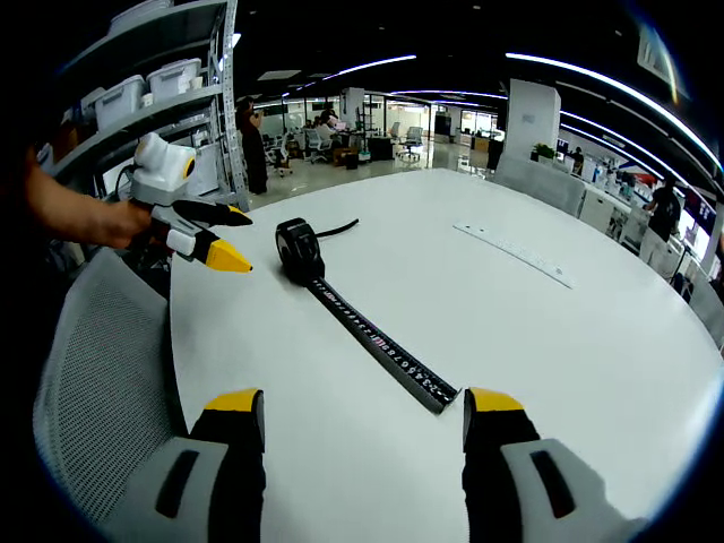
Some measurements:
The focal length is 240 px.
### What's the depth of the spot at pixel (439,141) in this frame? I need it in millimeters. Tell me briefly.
Maybe 5104 mm.

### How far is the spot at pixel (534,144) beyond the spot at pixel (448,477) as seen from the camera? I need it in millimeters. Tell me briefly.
About 3206 mm.

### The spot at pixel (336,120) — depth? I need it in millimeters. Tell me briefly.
Looks like 4499 mm.

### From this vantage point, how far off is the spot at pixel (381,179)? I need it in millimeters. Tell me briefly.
824 mm.

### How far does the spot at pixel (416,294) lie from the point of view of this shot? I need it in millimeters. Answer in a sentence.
Its depth is about 325 mm.

